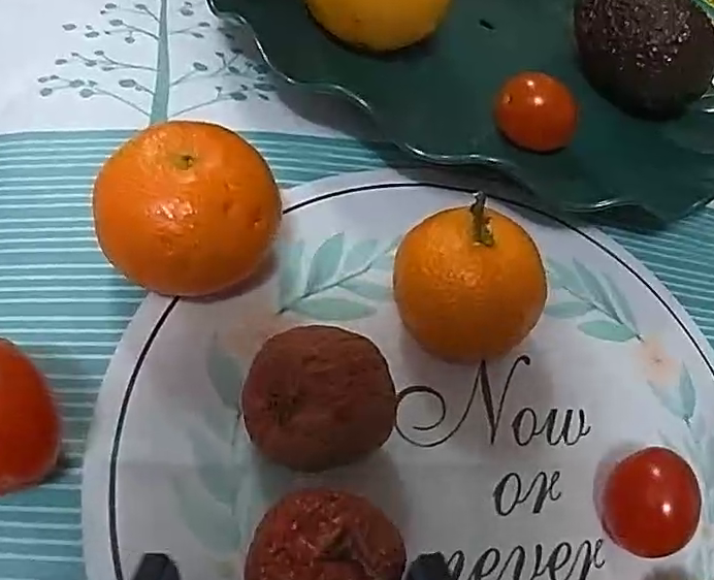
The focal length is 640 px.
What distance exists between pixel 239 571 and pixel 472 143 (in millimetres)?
148

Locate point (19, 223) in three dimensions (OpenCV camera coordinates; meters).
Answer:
(-0.094, -0.022, 0.161)

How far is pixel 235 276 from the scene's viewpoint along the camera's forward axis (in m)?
0.15

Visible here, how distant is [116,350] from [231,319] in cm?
3.0

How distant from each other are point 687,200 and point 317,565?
0.588ft

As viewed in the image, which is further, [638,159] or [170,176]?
[638,159]

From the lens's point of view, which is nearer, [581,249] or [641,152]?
[581,249]

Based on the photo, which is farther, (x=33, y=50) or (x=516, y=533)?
(x=33, y=50)

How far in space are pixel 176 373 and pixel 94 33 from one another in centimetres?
15.1

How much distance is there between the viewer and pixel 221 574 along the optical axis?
122 millimetres

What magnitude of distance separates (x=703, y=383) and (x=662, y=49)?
0.431 feet

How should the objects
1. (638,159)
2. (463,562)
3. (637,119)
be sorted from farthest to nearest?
(637,119) → (638,159) → (463,562)

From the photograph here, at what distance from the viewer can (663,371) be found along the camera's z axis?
0.604 ft

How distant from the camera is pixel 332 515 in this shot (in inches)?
4.38

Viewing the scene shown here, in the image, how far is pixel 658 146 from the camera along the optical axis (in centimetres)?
24.4

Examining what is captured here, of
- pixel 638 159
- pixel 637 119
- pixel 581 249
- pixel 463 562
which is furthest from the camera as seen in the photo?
pixel 637 119

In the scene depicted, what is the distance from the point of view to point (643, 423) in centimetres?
17.1

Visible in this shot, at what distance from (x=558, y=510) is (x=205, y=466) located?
0.290 ft

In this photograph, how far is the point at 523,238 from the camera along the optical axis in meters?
0.15

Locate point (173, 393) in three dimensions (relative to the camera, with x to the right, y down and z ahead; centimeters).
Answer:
(-4.3, 2.4, 14.3)

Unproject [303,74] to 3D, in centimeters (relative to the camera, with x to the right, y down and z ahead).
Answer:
(-1.5, -6.8, 19.2)

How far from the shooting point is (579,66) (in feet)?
0.87

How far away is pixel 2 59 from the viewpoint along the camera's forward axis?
0.20 metres
